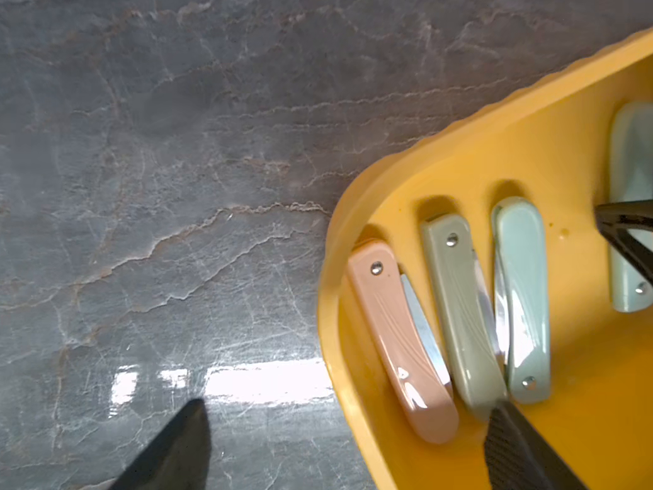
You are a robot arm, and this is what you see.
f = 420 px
**Should the hand be moved left or right to match up with the shallow mustard-yellow plastic storage box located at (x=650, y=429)?**
right

**Advance the TCP 3 cm along its approach direction: would it remain short of the shallow mustard-yellow plastic storage box?**
yes

**In the tool frame, what's the up-or-down component of the offset to the shallow mustard-yellow plastic storage box from the tool axis?**
8.3 cm down

